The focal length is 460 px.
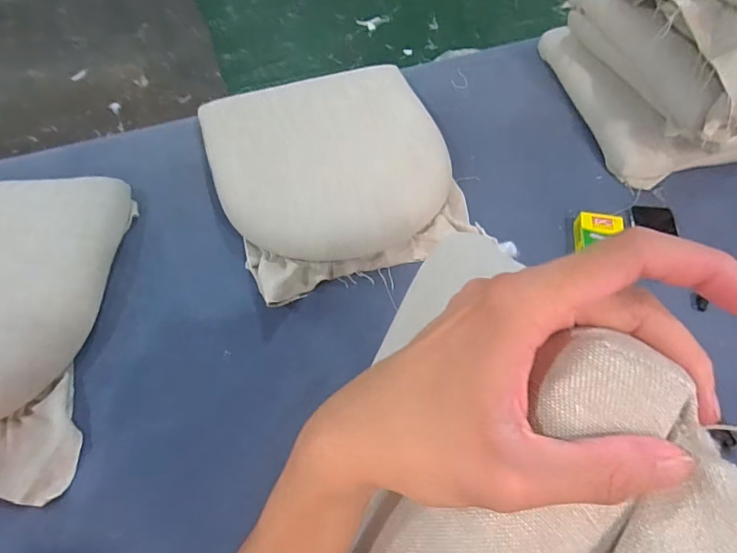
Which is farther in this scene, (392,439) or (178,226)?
(178,226)

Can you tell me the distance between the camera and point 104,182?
0.80 metres

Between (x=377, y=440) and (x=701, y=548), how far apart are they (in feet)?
0.37

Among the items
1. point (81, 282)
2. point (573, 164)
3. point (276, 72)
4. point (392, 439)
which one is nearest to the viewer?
point (392, 439)

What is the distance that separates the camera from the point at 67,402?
2.191 feet

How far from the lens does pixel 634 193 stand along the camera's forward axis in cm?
90.8

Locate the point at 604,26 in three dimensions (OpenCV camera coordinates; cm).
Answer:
(49.2, -52.1, 95.2)

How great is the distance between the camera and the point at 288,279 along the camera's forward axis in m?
0.75

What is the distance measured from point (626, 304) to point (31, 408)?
2.581ft

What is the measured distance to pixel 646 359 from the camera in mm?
161

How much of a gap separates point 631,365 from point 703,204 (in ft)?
3.29

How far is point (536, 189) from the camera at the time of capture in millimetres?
979

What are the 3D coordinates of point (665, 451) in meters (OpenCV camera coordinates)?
(0.100, 0.059, 0.153)

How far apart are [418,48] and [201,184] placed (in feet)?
6.50

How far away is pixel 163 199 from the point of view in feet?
2.90

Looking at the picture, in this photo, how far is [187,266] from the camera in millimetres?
814

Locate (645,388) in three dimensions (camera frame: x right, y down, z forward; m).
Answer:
(0.096, 0.039, 0.159)

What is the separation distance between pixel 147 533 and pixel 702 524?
650 millimetres

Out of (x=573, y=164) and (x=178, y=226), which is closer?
(x=178, y=226)

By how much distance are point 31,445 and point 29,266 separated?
270mm

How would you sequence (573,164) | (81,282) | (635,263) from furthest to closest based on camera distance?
1. (573,164)
2. (81,282)
3. (635,263)

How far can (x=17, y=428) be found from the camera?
25.58 inches
